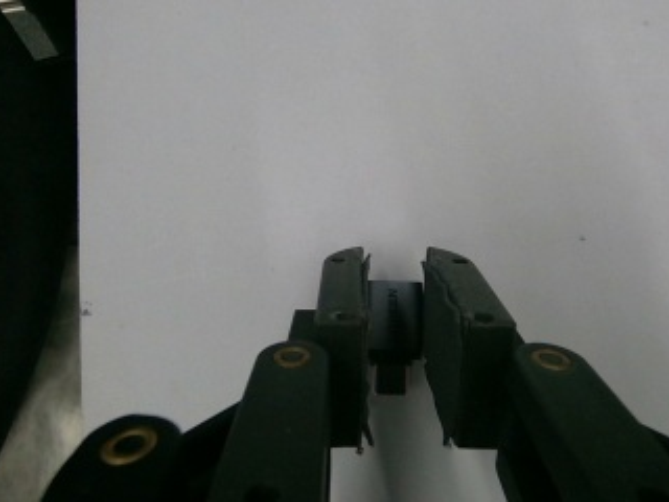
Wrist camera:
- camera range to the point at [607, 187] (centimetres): 12
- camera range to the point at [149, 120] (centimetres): 14
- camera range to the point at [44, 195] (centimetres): 17
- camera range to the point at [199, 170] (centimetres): 13
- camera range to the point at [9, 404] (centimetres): 15
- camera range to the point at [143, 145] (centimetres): 13
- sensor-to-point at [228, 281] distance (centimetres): 12
